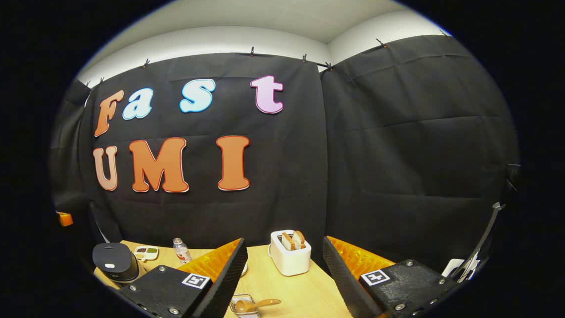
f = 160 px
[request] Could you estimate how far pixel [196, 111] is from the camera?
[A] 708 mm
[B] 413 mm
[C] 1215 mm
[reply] A
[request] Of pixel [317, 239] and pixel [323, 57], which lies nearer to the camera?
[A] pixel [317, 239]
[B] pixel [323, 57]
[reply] A
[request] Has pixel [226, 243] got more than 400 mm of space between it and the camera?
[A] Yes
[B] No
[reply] A
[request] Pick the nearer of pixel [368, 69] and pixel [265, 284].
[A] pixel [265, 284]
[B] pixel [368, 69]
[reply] A
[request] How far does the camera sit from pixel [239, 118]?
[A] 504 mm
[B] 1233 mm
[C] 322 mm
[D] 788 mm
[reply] D
